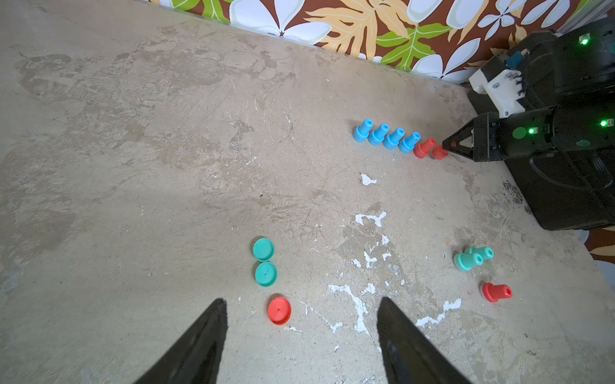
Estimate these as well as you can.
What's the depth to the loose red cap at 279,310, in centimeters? ~24.5cm.
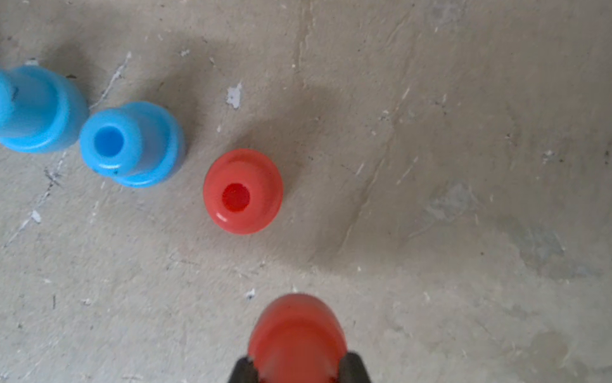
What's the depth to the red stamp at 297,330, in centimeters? ~10.6cm.
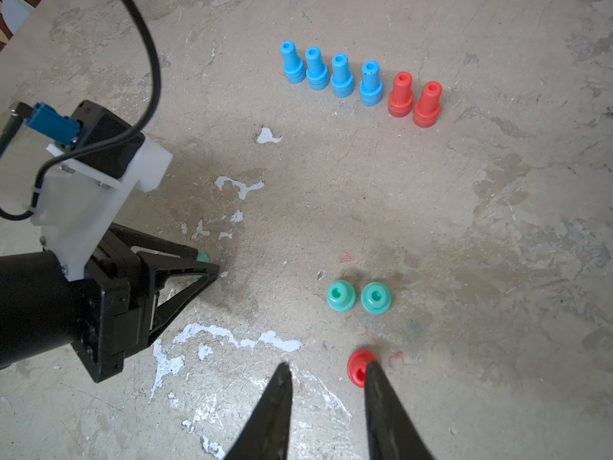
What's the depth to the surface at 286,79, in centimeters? ~33.3cm.
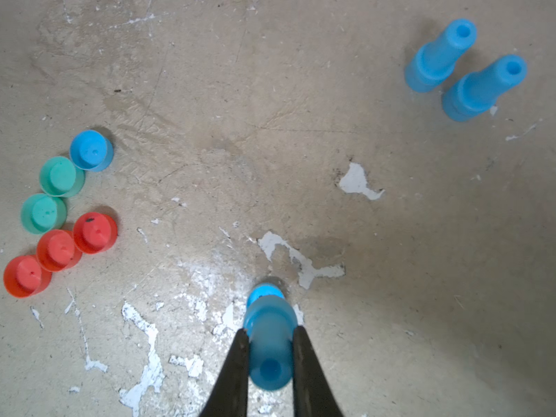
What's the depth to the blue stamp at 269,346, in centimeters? ~8.4cm.
